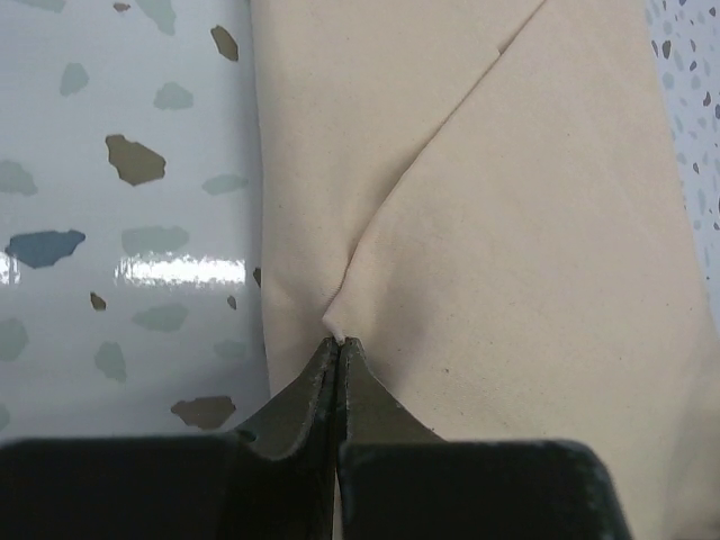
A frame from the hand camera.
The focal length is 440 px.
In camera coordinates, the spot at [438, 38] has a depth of 21.5 cm.
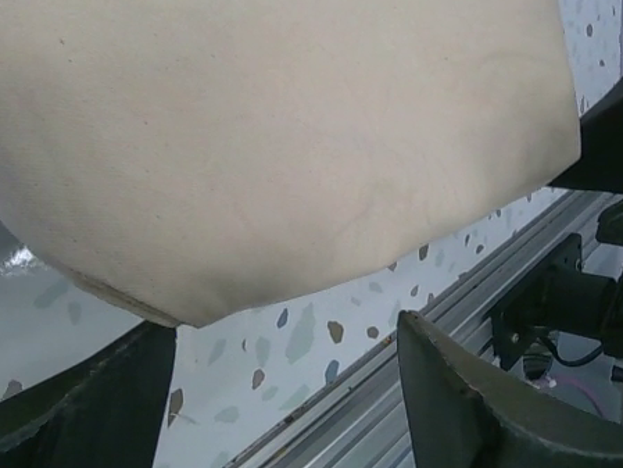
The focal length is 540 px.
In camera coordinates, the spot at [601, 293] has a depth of 49.2 cm.
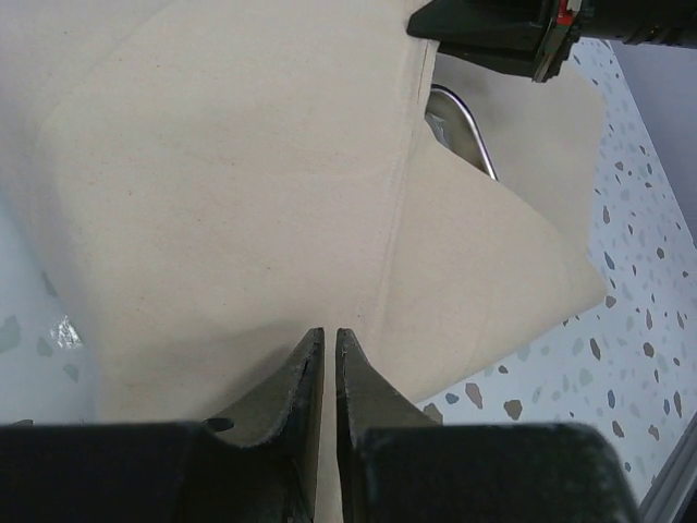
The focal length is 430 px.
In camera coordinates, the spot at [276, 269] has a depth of 18.0 cm.
